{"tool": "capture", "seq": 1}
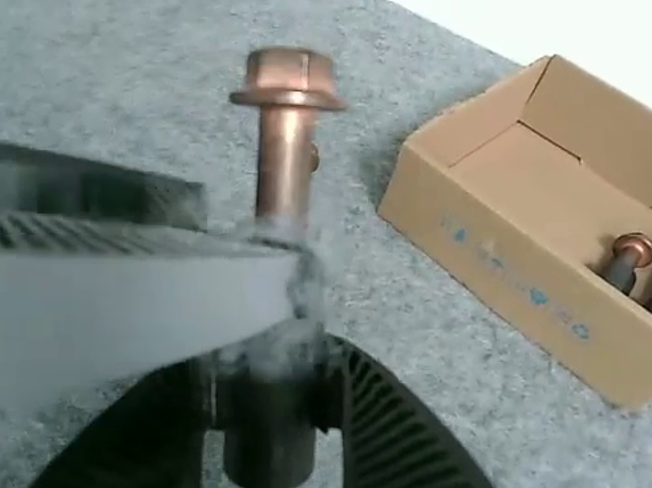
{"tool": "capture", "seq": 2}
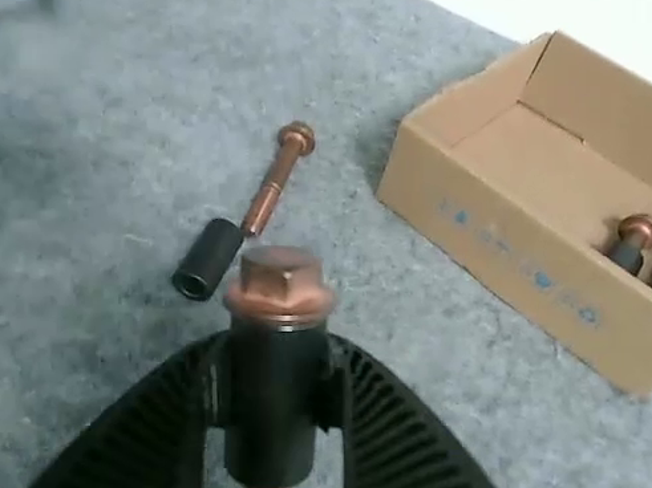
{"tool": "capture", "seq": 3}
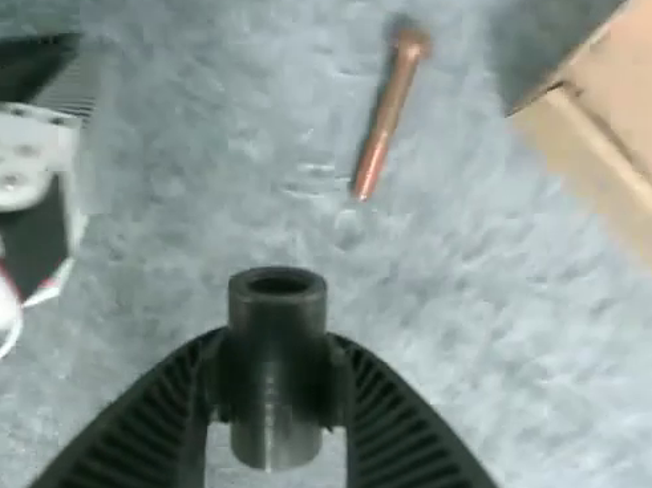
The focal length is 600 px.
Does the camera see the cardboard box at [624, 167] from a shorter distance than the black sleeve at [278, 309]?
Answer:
no
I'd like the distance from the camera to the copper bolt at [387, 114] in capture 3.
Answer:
roughly 24.9 centimetres
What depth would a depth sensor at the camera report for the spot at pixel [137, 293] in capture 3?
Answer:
roughly 26.2 centimetres
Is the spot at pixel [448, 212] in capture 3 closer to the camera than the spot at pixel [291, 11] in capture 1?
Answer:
yes
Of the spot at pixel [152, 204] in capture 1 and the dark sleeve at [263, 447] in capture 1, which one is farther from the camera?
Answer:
the spot at pixel [152, 204] in capture 1
